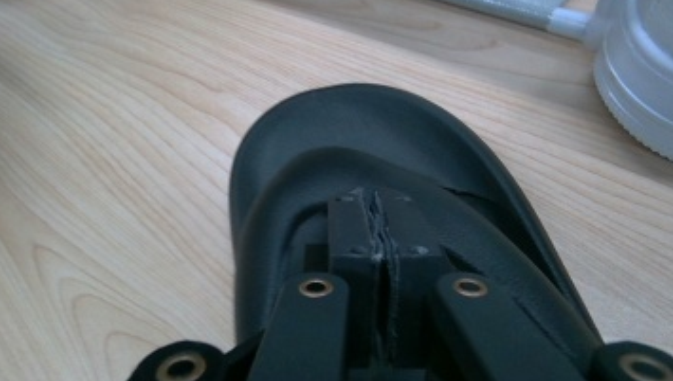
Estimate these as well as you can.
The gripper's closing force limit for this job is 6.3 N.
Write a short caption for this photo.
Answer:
Gripper over a dark slipper
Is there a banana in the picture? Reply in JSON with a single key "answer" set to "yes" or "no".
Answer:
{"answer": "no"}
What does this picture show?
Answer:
A black gripper is held over a dark slipper on a light wood-grain surface, with part of a translucent, ridged-edged item at the upper right.
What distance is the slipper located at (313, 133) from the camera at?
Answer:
About 18.2cm.
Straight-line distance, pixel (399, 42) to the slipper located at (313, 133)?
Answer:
About 8.5cm.
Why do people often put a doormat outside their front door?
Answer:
It lets people wipe dirt and water off their shoes before going inside.
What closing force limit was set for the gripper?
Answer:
6.3 N
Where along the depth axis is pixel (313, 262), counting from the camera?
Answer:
About 8.7cm.
